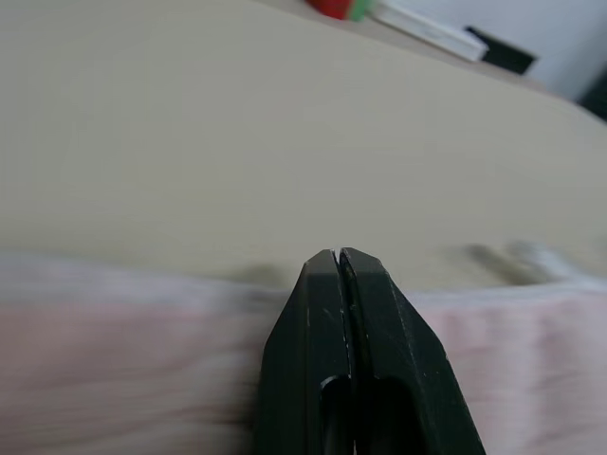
**Estimate how far from the lens the spot at pixel x=256, y=282 is. [cm] Round it. Tell me briefly.**
Roughly 11 cm.

**The spot at pixel x=543, y=278 — depth, in cm? Round it. Tell me briefly.**
The camera is 15 cm from the spot at pixel x=543, y=278.

**Tell me the distance between the camera and the spot at pixel x=483, y=47. [cm] Round it. Tell me briefly.**
The camera is 60 cm from the spot at pixel x=483, y=47.

**The spot at pixel x=110, y=352 — depth, in cm? Round it. Tell me briefly.**
Looks like 7 cm.

**i need the depth for the spot at pixel x=284, y=314
[cm] Round it. Tell me briefly.**
The spot at pixel x=284, y=314 sits about 7 cm away.

**Tell me the distance from the viewpoint to the spot at pixel x=220, y=375. [cm] Round it. Tell me briefly.**
Its depth is about 8 cm.

**What distance is the spot at pixel x=413, y=312 from the camera at, in cm? Round it. Tell me briefly.**
Approximately 7 cm.

**If you measured straight from the spot at pixel x=284, y=314 to the spot at pixel x=483, y=47 with a ruler, what would you get, in cm? Round it. Tell me briefly.**
roughly 68 cm

